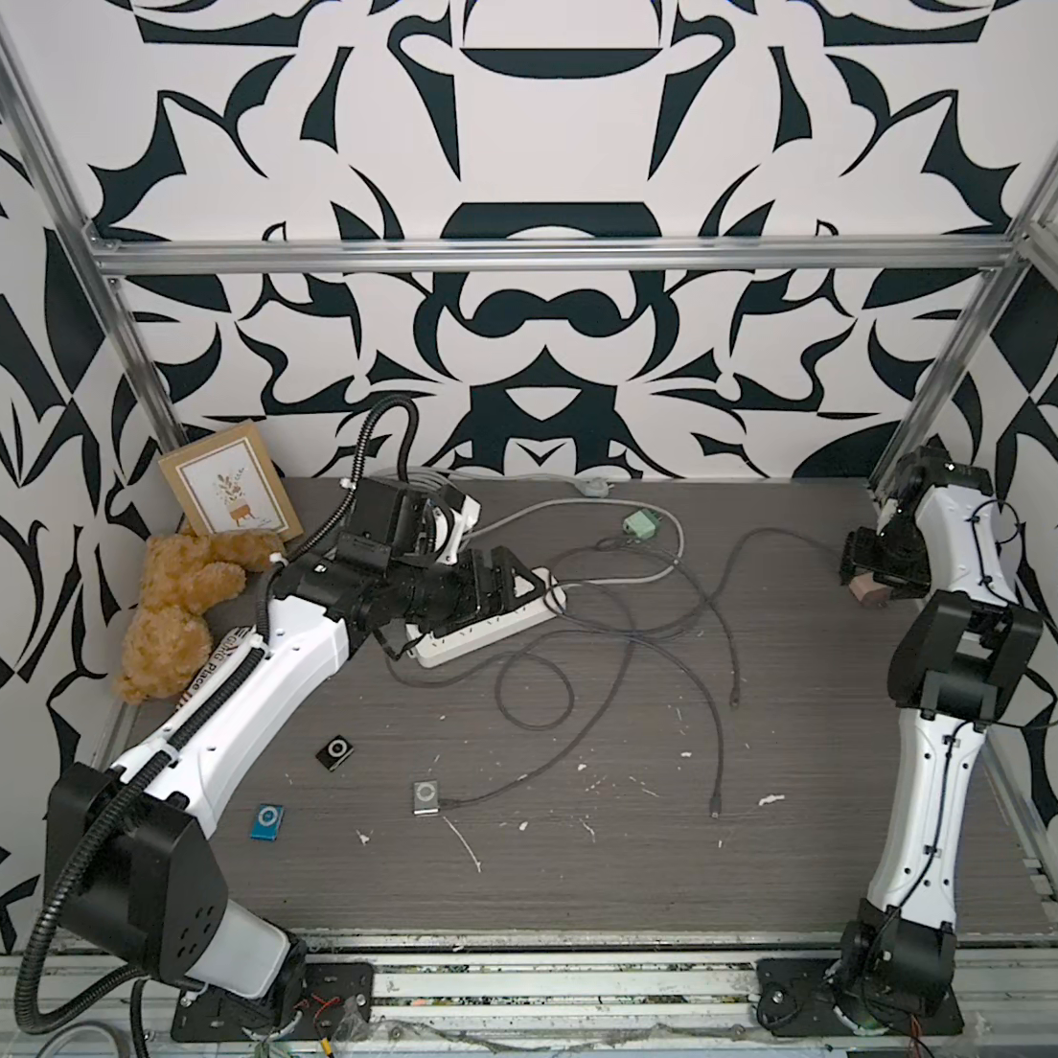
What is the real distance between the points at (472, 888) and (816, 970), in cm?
37.7
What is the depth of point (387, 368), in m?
1.09
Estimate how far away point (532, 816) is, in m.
0.88
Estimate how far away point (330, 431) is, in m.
1.19
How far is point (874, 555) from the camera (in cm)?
97.4
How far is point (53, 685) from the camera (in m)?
0.90
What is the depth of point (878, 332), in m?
1.06
